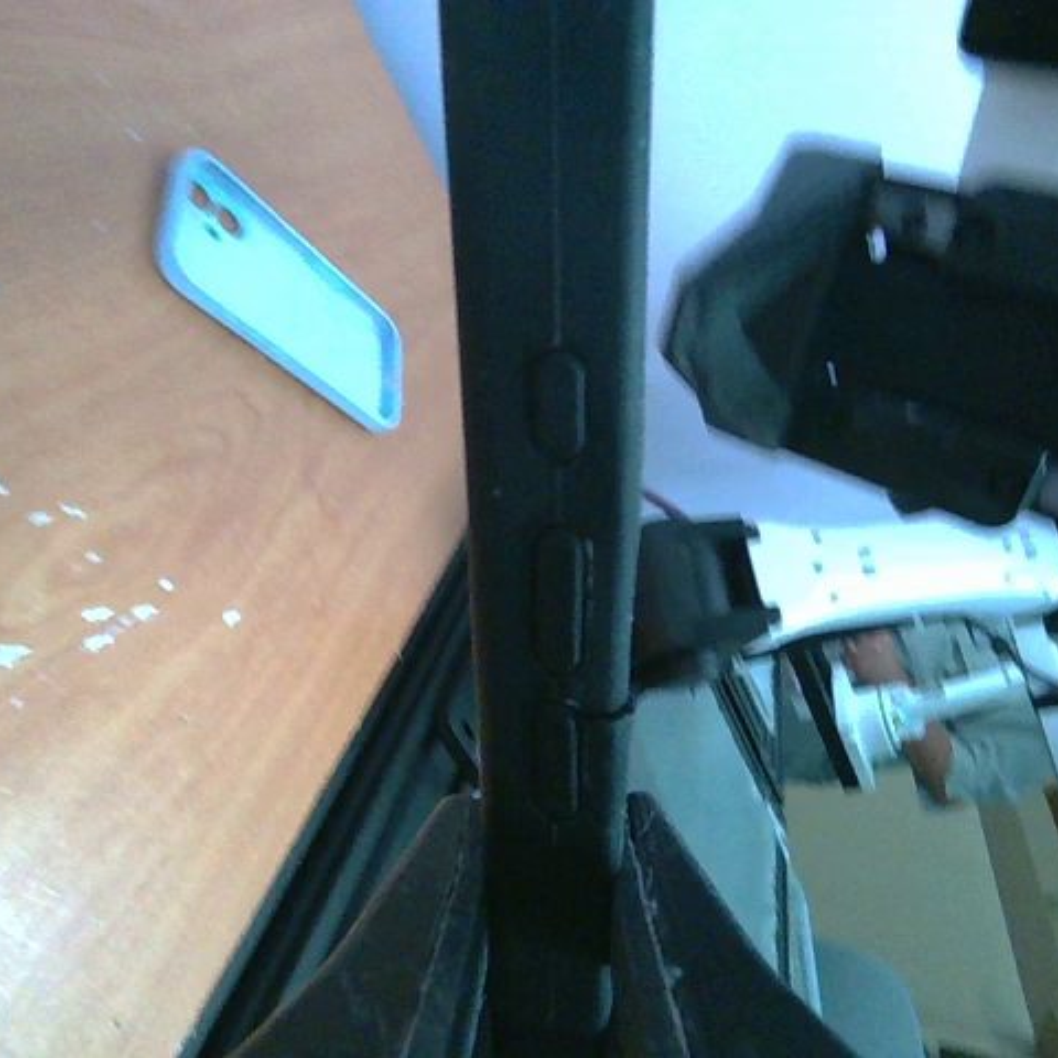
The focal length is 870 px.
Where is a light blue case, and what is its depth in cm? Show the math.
Position in the image: (234, 258)
Edge pixels: (164, 194), (400, 410)
Size in pixels = √((400 − 164)² + (410 − 194)²) = 320 px
Actual size ≈ 15.8 cm
Distance from the camera = focal length × actual size / size in pixels = 870 × 15.8 / 320 = 43.0 cm
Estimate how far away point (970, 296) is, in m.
0.172
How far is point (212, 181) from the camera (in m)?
0.396
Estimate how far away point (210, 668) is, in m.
0.319
